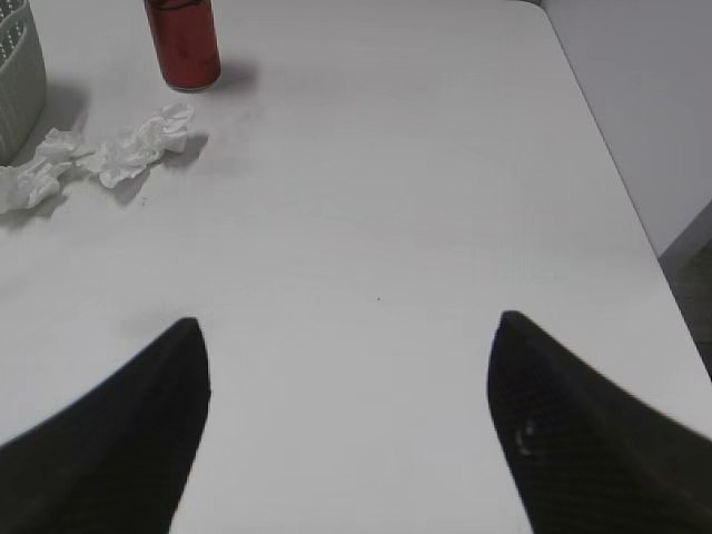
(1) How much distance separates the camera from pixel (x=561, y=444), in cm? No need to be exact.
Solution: 9 cm.
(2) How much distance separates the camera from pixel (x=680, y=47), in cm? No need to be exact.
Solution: 43 cm.
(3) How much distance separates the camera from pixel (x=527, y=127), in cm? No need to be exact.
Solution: 52 cm.
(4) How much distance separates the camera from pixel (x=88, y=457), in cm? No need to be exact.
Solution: 7 cm.
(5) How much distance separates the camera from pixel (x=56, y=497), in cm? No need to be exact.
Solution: 6 cm.
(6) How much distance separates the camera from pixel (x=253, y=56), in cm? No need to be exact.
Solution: 56 cm.
